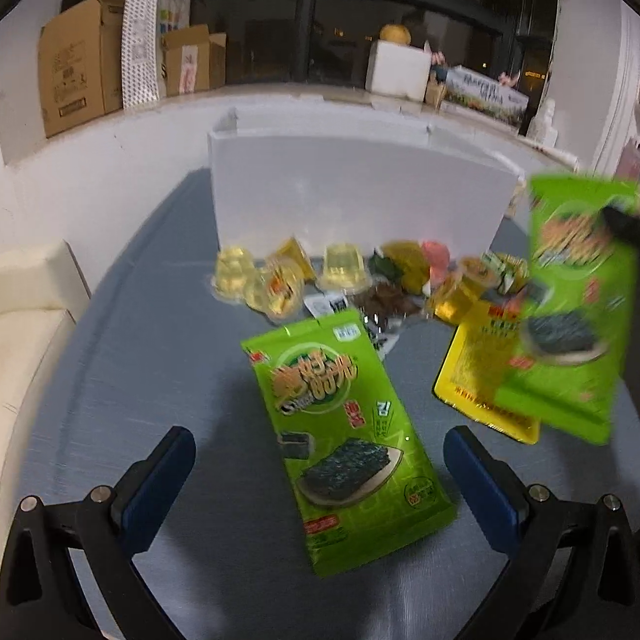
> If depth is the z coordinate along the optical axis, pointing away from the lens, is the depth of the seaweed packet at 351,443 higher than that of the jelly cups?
no
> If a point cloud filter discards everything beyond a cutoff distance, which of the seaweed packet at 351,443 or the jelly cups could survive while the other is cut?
the seaweed packet
